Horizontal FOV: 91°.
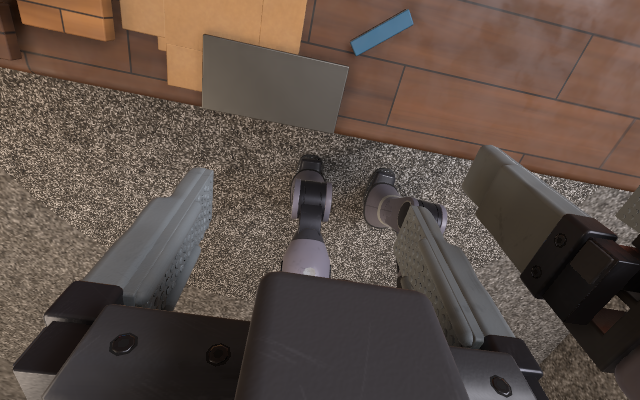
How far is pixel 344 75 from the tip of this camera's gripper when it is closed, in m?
0.294

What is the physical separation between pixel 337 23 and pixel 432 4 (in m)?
0.112

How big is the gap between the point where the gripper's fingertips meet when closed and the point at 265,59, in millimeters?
299

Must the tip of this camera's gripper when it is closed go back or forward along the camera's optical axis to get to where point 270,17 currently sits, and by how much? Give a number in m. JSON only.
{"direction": "forward", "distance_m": 0.214}

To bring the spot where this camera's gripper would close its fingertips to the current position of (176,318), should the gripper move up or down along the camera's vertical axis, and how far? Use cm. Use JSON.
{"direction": "down", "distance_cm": 1.9}

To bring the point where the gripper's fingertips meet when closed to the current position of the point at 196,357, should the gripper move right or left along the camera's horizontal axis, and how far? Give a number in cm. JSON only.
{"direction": "left", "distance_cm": 1.9}

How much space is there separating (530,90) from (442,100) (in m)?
0.116

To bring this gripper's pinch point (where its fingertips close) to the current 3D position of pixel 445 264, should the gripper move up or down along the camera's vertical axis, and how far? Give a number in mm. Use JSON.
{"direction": "down", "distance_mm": 19}

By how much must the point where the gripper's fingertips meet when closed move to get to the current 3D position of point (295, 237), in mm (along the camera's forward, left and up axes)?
(618, 55, -86)

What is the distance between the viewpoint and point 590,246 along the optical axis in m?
0.099

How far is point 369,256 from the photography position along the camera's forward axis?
1507 millimetres

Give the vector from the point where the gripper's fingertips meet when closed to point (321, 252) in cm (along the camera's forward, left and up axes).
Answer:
(58.9, -0.8, -11.8)

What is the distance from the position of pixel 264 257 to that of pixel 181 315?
4.835ft

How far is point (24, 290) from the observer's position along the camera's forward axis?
1.593m

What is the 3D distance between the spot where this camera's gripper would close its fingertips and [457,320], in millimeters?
82

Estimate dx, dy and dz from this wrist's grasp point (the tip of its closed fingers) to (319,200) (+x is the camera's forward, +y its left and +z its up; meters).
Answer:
(0.652, -0.004, 0.005)

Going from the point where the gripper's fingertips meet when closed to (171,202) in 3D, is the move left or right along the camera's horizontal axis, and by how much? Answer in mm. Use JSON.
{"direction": "left", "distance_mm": 50}

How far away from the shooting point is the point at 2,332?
1755 mm

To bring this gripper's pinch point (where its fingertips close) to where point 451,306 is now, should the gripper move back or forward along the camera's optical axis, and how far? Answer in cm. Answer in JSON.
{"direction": "back", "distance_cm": 5.5}

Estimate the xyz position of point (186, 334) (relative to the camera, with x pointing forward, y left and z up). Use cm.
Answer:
(6.5, 2.7, -2.7)
